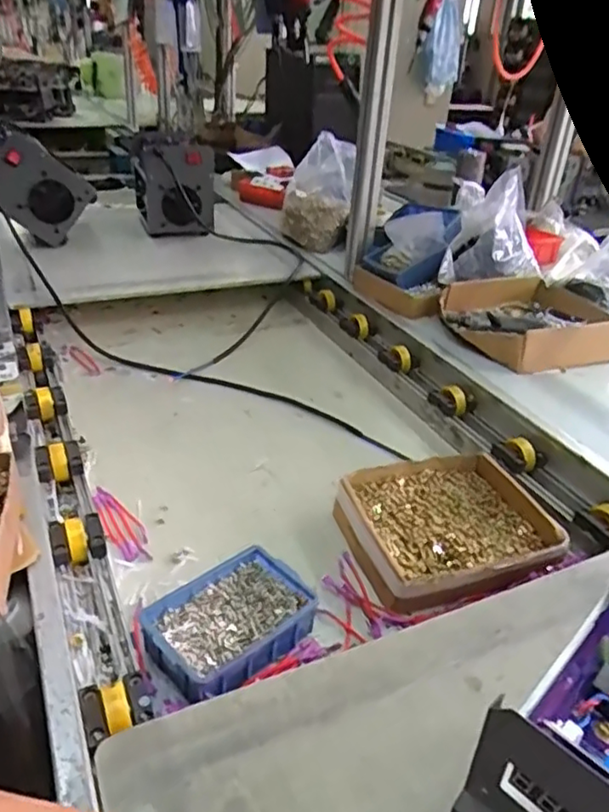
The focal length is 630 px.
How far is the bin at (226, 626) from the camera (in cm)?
59.4
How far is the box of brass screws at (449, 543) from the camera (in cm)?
73.1
